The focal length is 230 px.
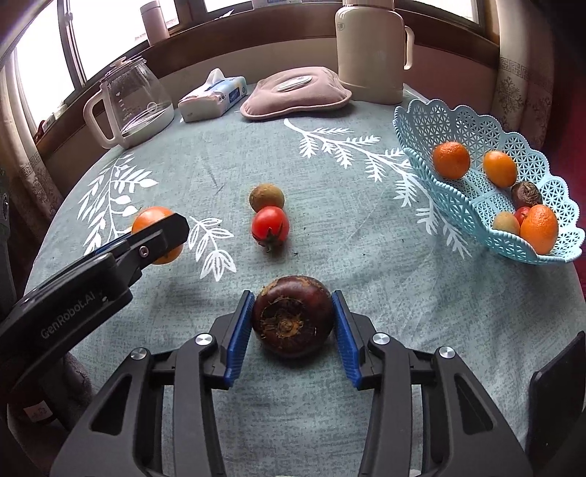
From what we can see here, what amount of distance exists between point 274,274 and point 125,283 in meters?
0.097

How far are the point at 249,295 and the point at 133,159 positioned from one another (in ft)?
1.194

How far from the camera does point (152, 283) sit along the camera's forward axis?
0.154m

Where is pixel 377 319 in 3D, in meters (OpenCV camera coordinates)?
(0.051, 0.045, 0.118)

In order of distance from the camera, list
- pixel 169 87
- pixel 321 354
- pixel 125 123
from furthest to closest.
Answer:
pixel 169 87
pixel 125 123
pixel 321 354

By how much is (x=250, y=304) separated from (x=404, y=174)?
17.8cm

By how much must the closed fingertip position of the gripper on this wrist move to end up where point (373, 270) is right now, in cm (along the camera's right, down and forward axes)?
(5.2, -1.8, 0.7)

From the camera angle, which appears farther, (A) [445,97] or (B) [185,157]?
(A) [445,97]

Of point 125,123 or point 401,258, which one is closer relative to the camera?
point 401,258

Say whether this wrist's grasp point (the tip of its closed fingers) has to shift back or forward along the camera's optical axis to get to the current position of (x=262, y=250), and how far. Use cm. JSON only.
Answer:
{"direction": "forward", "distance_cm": 3.1}

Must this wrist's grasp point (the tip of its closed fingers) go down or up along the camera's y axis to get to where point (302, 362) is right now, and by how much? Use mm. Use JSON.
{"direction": "down", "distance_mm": 28}

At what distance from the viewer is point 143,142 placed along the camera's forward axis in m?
0.366

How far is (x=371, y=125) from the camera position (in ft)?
0.824

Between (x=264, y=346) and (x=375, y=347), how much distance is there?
0.058 meters

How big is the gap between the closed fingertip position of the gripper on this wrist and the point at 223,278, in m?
0.053

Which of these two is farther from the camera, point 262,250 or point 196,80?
point 196,80

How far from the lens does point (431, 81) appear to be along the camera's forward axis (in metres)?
0.477

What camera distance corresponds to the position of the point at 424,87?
0.497m

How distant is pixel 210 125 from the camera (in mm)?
316

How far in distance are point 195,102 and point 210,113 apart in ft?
0.125

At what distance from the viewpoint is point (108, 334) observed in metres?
0.125

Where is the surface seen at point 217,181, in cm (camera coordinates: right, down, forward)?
(-7.6, -6.2, 22.0)

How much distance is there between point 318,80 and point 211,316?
13.63 inches

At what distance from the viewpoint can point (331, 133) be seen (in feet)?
0.802

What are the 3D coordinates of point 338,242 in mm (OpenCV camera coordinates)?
(34, 1, 155)

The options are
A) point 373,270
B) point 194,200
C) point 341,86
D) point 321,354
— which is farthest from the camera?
point 341,86

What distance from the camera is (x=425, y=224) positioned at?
151 millimetres
